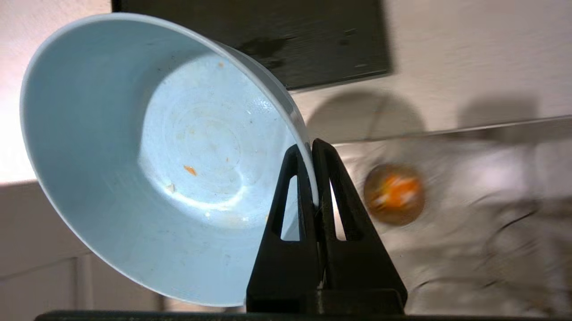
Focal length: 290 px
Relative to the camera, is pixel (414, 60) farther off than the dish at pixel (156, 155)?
yes

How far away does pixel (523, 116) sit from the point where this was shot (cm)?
approximately 28.5 centimeters

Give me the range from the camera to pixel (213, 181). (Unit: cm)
approximately 23.0 centimeters

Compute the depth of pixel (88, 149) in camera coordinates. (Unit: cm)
approximately 20.8 centimeters

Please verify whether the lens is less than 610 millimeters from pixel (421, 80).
yes

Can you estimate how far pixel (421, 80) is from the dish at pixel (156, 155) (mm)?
approximately 277 millimeters

